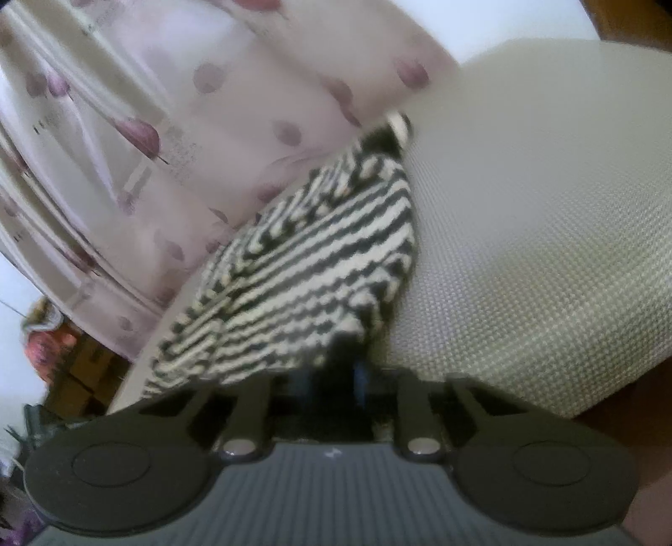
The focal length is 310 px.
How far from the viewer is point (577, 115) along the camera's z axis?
6.52 inches

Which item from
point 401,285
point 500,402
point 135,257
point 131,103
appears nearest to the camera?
point 500,402

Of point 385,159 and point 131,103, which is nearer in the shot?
point 385,159

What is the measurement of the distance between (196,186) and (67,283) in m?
0.876

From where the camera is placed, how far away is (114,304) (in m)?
1.014

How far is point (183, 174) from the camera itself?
66.0 cm

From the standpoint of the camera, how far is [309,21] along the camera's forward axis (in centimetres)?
45.3

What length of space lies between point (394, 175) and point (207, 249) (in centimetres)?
72.4

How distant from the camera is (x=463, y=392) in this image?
0.250 ft

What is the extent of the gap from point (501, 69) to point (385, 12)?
27.0cm

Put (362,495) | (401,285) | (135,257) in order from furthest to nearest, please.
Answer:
(135,257)
(401,285)
(362,495)

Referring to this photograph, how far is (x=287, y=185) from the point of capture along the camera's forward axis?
72.5 cm

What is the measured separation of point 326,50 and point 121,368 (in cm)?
139.0

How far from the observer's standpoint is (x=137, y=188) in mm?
745

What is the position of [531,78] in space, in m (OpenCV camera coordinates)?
(0.240, -0.242, 0.263)

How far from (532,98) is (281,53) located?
0.510m

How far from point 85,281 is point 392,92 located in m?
1.250

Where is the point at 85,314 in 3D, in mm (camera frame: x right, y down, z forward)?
(-1045, 148, 1030)

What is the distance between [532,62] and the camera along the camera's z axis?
29.4 cm

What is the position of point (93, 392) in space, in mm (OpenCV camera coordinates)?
(-1023, 486, 1003)

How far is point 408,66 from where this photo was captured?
0.518 meters

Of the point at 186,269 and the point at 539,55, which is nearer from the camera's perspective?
the point at 539,55

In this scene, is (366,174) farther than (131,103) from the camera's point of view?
No
